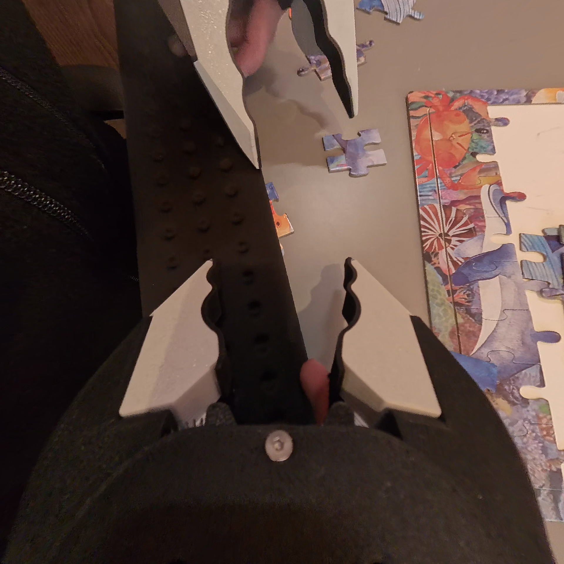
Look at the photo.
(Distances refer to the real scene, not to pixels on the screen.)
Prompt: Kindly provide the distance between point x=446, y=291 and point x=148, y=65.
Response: about 0.296 meters

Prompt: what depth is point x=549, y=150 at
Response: about 0.184 meters

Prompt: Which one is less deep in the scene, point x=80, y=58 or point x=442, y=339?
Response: point x=442, y=339

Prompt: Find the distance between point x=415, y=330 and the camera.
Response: about 0.083 meters

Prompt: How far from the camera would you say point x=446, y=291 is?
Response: about 0.164 meters

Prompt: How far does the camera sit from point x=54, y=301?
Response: about 0.118 meters

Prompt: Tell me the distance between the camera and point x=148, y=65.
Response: about 0.199 meters

